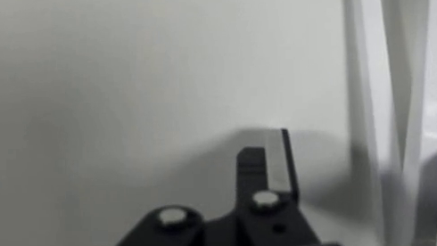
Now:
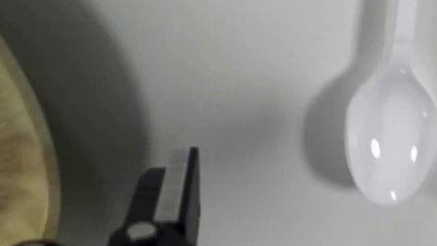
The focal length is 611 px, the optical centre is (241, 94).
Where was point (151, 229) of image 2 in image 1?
on the gripper
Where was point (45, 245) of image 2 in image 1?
on the gripper
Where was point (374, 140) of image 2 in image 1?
out of view
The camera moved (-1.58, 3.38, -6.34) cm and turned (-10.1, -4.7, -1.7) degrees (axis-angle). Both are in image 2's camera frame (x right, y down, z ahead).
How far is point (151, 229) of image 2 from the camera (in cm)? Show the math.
Same point in image 1: it moves with the camera, so can't triangulate
Depth ≈ 11.2 cm
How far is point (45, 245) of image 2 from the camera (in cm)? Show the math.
Same point in image 1: it moves with the camera, so can't triangulate
Depth ≈ 11.0 cm
